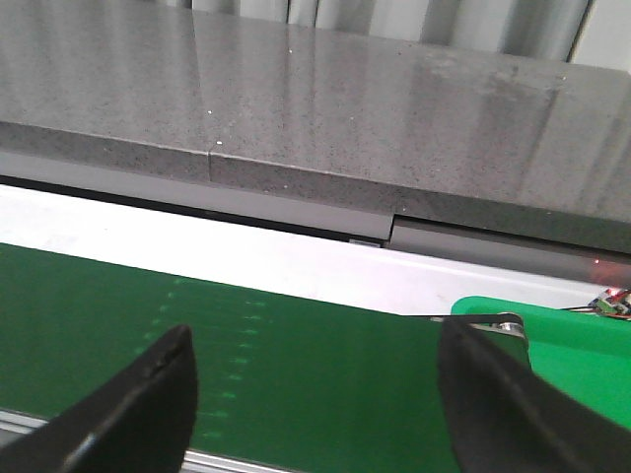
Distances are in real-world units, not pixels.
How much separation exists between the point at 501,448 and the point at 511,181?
52.9 cm

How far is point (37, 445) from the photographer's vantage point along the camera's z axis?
0.221 feet

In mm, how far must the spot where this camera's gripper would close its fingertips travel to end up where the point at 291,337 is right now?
268

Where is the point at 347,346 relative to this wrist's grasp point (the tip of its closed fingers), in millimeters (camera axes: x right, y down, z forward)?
(24, 62, 259)

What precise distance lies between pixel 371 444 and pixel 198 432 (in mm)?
110

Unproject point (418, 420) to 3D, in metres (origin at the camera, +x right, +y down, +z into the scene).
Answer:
(0.071, 0.132, 0.329)

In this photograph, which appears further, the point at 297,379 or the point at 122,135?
the point at 122,135

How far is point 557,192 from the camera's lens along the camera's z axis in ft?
1.809

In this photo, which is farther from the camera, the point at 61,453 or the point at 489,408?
the point at 489,408

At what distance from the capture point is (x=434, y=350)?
14.97 inches

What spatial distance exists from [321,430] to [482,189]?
1.109 ft

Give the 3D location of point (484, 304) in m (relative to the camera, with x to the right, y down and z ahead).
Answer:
(0.170, 0.079, 0.481)

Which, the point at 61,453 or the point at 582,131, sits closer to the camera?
the point at 61,453

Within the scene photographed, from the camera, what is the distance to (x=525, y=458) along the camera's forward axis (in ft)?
0.236

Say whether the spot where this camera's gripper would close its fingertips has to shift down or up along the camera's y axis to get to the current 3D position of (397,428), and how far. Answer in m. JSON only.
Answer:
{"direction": "down", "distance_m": 0.102}

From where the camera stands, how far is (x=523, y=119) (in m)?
0.721

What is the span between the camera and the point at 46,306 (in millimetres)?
382

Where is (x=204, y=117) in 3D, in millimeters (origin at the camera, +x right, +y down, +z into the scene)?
(-138, -138, 623)

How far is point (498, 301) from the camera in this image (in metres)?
0.488

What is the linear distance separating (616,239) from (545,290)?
90 mm

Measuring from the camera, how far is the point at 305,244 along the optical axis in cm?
58.5

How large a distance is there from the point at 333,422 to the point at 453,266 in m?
0.310

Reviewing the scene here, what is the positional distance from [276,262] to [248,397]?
0.233 meters

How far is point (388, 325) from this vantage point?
0.395 metres

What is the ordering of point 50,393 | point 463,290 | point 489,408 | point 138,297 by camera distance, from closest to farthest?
point 489,408, point 50,393, point 138,297, point 463,290

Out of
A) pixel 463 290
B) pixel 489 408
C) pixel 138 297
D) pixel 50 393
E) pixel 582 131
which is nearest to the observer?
pixel 489 408

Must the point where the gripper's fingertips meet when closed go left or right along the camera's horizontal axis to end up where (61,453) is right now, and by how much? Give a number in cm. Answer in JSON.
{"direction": "left", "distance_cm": 3.6}
